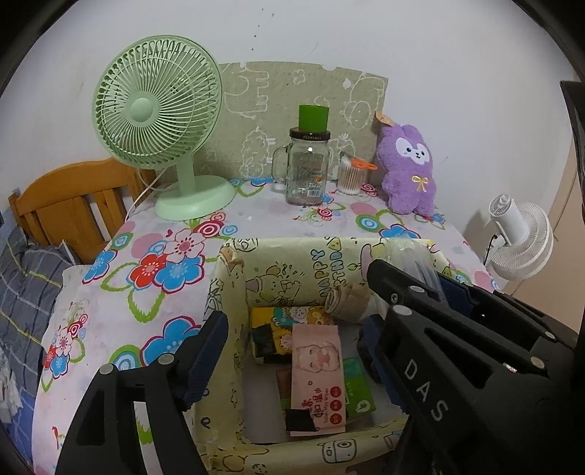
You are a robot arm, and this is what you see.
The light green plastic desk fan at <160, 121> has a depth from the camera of 9 inches.
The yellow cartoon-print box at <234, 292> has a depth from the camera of 7 inches.
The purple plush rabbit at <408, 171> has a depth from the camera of 15 inches.
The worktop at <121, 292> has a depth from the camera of 9 inches.
